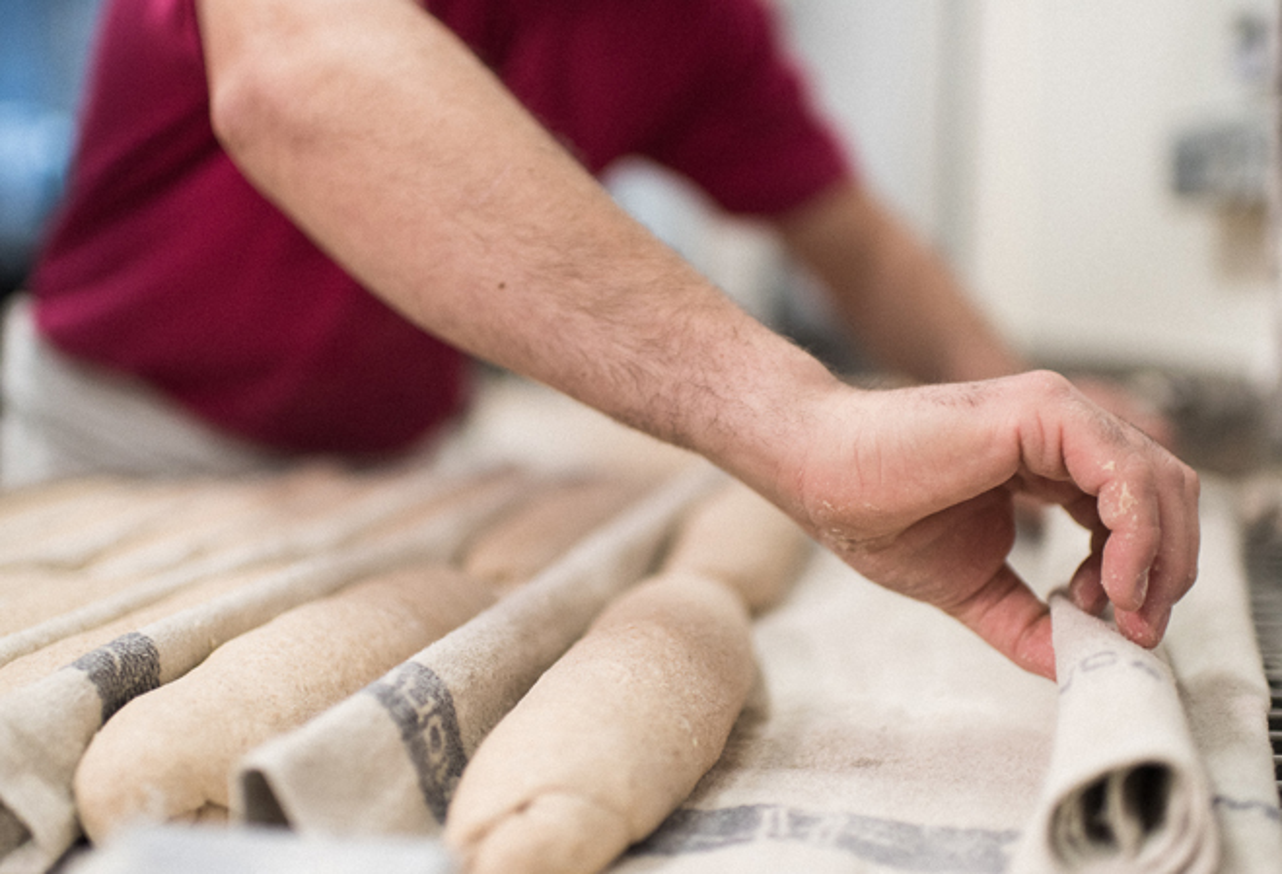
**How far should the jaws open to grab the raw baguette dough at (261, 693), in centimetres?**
7.8 centimeters.

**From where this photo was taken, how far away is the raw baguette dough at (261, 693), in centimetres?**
61.8 centimeters.

